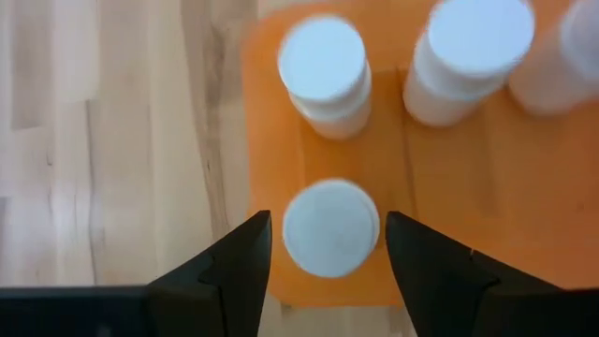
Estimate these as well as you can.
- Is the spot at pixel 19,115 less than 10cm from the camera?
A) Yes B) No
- B
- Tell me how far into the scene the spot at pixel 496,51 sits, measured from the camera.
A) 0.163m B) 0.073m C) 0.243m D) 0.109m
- D
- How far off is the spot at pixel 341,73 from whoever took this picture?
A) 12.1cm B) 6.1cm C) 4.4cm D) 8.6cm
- A
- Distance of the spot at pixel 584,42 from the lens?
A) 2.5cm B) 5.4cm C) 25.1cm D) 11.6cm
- D
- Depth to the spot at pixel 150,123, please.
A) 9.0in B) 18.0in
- A
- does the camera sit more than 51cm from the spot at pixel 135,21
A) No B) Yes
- A
